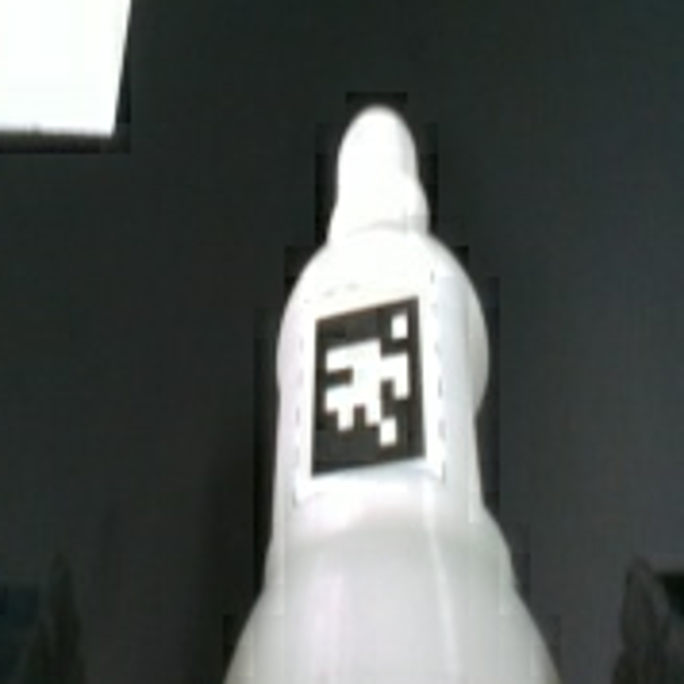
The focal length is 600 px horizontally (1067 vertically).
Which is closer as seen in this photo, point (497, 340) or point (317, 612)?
point (317, 612)

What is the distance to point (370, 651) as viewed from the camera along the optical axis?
0.080 metres

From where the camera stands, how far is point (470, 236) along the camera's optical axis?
16.9 centimetres

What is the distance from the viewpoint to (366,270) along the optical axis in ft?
0.381

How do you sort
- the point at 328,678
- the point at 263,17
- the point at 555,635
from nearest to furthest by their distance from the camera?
1. the point at 328,678
2. the point at 555,635
3. the point at 263,17

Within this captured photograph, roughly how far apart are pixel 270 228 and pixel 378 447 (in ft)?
0.246

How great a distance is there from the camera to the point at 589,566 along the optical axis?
0.143m

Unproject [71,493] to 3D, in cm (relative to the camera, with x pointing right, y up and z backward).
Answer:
(-6.4, -2.0, -14.2)

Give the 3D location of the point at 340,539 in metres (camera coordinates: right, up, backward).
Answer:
(0.000, -0.017, -0.091)

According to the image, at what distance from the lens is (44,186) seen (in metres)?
0.167

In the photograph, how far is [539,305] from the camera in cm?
16.4

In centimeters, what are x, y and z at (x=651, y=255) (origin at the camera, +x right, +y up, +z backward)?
(8.5, 1.3, -17.0)

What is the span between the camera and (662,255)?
0.170 metres

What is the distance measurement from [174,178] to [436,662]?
0.119 metres

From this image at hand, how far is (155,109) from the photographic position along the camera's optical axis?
6.97 inches

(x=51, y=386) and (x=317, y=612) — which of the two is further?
(x=51, y=386)

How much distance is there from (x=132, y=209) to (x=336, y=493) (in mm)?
96

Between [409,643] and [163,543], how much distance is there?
7.8 centimetres

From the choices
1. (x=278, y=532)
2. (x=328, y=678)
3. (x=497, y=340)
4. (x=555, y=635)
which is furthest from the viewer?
(x=497, y=340)

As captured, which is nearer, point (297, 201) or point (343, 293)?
point (343, 293)

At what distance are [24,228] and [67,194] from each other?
12mm

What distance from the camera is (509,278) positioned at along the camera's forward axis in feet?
0.543

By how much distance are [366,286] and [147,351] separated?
0.220 feet
